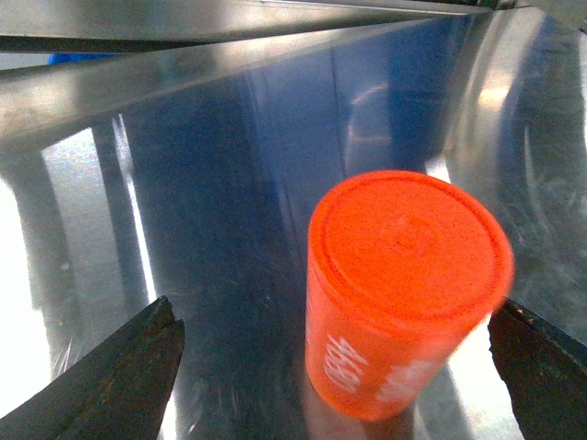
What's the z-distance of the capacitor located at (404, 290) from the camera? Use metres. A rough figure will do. approx. 0.08 m
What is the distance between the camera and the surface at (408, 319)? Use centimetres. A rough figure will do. approx. 7 cm
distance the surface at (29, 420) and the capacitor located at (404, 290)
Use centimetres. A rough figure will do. approx. 7 cm
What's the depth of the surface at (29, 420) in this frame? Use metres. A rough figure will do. approx. 0.06 m
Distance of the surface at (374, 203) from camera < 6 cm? no
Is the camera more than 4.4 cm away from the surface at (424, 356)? yes
